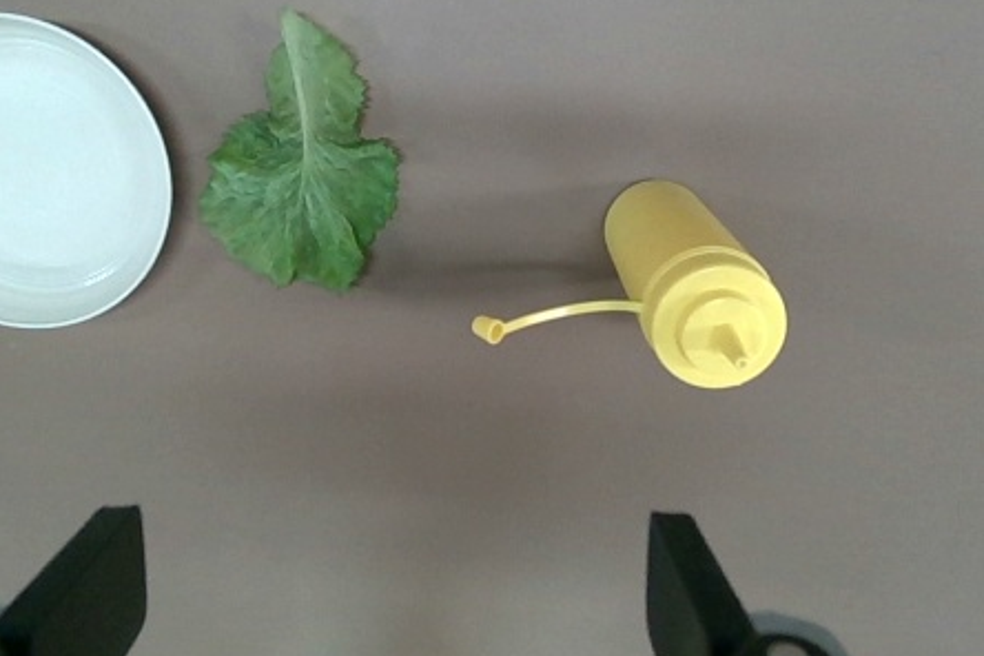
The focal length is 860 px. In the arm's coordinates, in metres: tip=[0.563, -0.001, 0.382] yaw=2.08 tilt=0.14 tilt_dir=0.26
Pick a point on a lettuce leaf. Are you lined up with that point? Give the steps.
Lettuce leaf: pixel (304, 176)
Where the gripper would land: (459, 163)
Error right in the picture ≈ -0.094 m
Error up in the picture ≈ -0.004 m
Picture right, in the arm's axes = (cos(yaw), sin(yaw)) = (cos(2.08), sin(2.08)) = (-0.487, 0.873)
Picture up, in the arm's axes = (-sin(yaw), cos(yaw)) = (-0.873, -0.487)
Move = error right * picture right + error up * picture up = -0.094 * (-0.487, 0.873) + (-0.004) * (-0.873, -0.487) = (0.049, -0.080) m
New position = tip + move = (0.563, -0.001) + (0.049, -0.080) = (0.612, -0.081) m
Distance to move = sqrt(0.049^2 + (-0.080)^2) = 0.094 m
Lined up (within 0.02 m)? 0.094 >= 0.02, so no
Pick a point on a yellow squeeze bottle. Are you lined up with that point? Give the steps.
Yellow squeeze bottle: pixel (701, 295)
Where the gripper would land: (459, 163)
Error right in the picture ≈ 0.112 m
Error up in the picture ≈ -0.032 m
Picture right, in the arm's axes = (cos(yaw), sin(yaw)) = (cos(2.08), sin(2.08)) = (-0.487, 0.873)
Picture up, in the arm's axes = (-sin(yaw), cos(yaw)) = (-0.873, -0.487)
Move = error right * picture right + error up * picture up = 0.112 * (-0.487, 0.873) + (-0.032) * (-0.873, -0.487) = (-0.027, 0.113) m
New position = tip + move = (0.563, -0.001) + (-0.027, 0.113) = (0.536, 0.112) m
Distance to move = sqrt((-0.027)^2 + 0.113^2) = 0.116 m
Lined up (within 0.02 m)? 0.116 >= 0.02, so no
